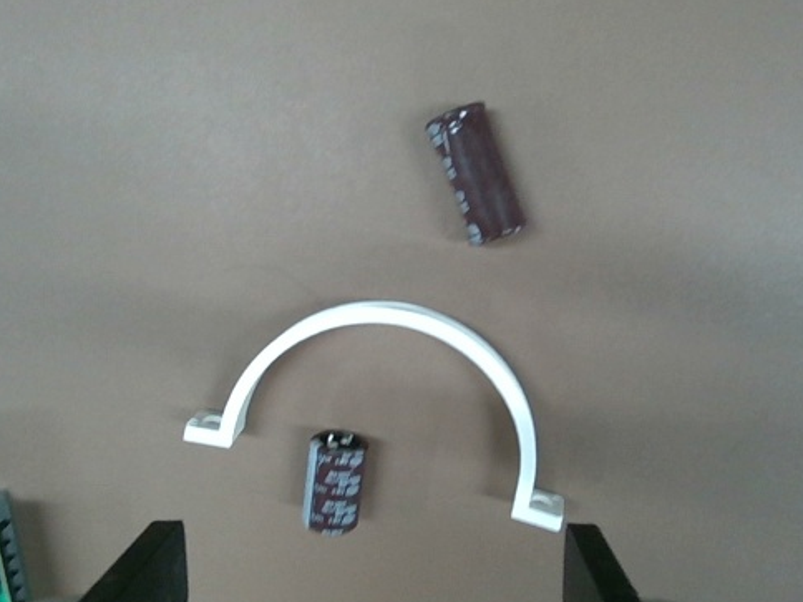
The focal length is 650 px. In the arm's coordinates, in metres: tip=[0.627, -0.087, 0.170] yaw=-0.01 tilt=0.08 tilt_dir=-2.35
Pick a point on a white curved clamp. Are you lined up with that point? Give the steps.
White curved clamp: at (379, 317)
Where the gripper would land: (415, 383)
Gap right in the image ~ -0.014 m
Gap up in the image ~ 0.040 m
Image right, in the arm's axes = (cos(yaw), sin(yaw)) = (cos(-0.01), sin(-0.01)) = (1.000, -0.010)
Image up, in the arm's axes = (-sin(yaw), cos(yaw)) = (0.010, 1.000)
Move = gap right * image right + gap up * image up = -0.014 * (1.000, -0.010) + 0.040 * (0.010, 1.000) = (-0.014, 0.040) m
Goal = tip + move = (0.627, -0.087) + (-0.014, 0.040) = (0.613, -0.047) m
Length of the move = sqrt((-0.014)**2 + 0.040**2) = 0.042 m
Lined up (within 0.02 m)? 0.042 >= 0.02, so no
